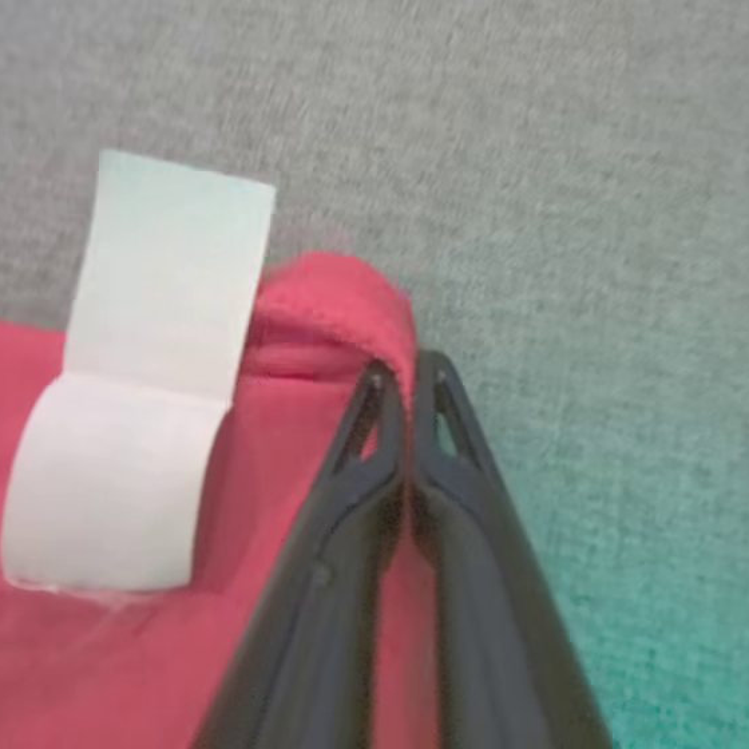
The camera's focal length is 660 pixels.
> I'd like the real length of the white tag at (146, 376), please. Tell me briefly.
2.5 inches.
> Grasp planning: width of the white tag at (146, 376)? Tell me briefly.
My estimate is 1.0 inches.
